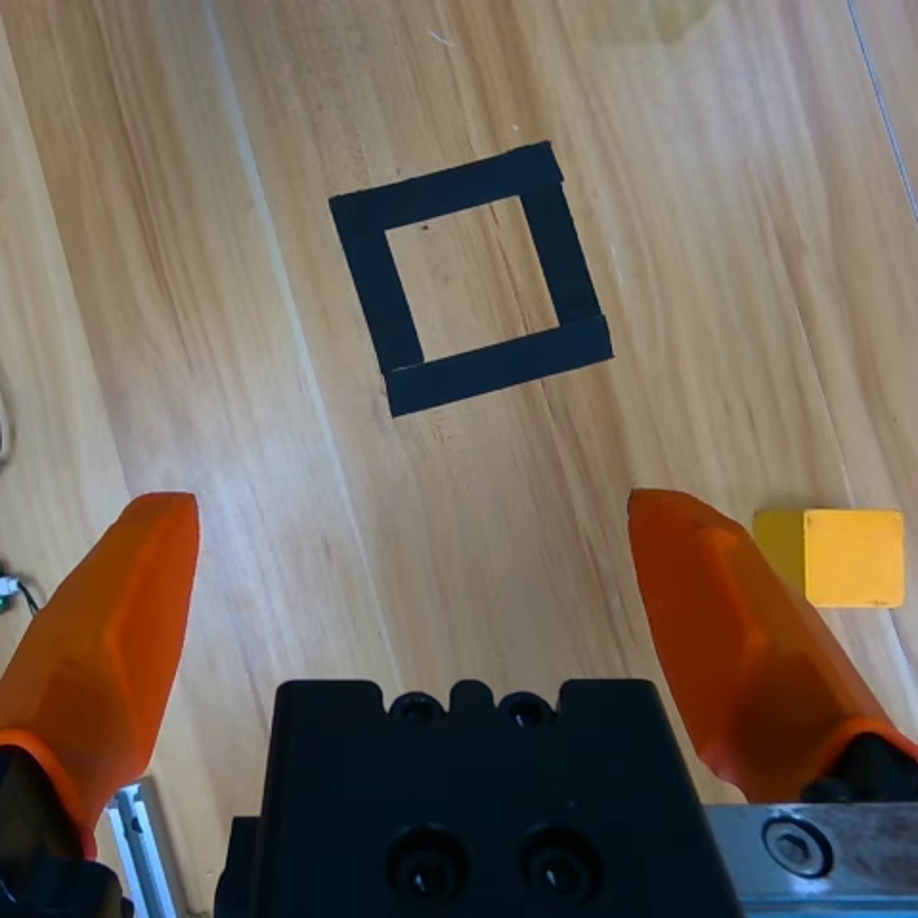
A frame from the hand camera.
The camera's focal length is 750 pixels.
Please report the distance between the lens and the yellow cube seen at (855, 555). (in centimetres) 29.1 centimetres
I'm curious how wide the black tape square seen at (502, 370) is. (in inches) 4.0 inches
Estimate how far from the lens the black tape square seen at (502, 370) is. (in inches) 13.0 inches
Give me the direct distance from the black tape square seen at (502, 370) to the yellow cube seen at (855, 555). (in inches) 6.3 inches
